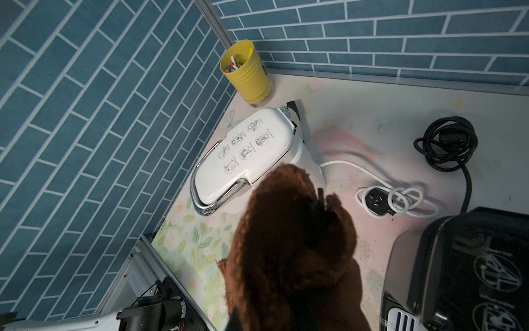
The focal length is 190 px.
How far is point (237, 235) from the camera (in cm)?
7.5
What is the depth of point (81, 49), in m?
0.430
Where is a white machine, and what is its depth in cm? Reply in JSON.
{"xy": [263, 144], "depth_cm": 27.9}
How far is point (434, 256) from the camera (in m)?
0.163
